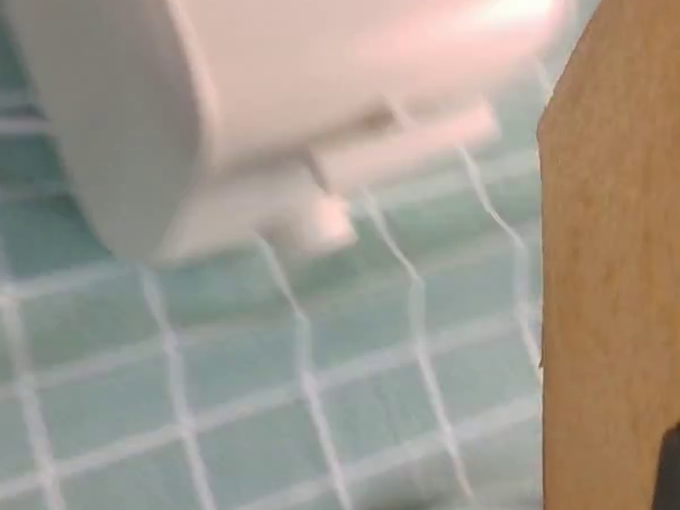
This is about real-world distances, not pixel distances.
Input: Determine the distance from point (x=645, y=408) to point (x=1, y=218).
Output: Approx. 29.6 cm
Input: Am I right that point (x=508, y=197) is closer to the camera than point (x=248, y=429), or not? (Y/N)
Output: N
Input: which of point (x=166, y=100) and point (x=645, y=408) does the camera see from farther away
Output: Point (x=166, y=100)
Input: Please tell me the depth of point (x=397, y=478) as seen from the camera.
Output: Approx. 40.8 cm
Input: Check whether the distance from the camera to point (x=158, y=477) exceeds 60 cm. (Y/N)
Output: N
